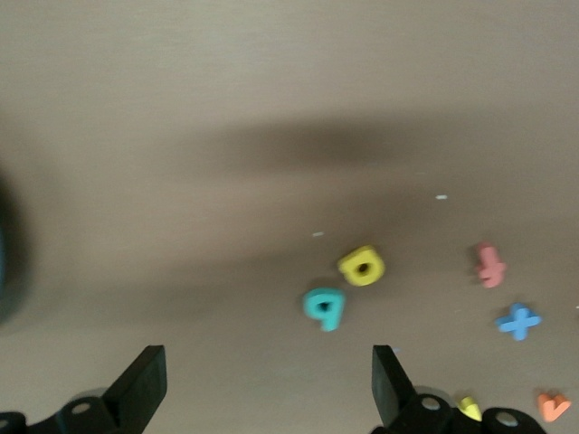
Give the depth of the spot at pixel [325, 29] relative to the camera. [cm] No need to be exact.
19 cm or so.
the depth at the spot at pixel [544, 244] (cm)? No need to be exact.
24 cm from the camera.
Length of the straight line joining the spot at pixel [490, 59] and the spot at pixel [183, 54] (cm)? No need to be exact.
I'd say 17 cm.
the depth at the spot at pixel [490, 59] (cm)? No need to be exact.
It's roughly 20 cm from the lens.
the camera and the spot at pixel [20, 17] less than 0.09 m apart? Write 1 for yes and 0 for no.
0
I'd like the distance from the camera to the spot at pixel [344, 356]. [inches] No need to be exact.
11 in or so.
